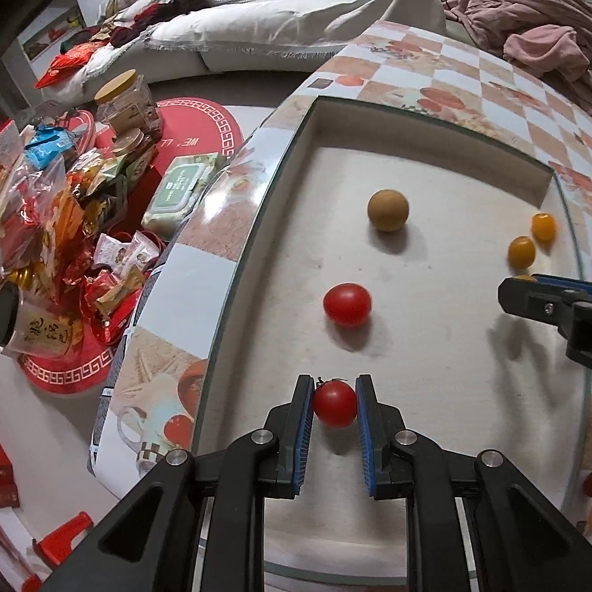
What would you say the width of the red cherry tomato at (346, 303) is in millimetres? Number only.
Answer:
24
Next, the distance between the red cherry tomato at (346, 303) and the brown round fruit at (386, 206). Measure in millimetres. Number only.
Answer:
63
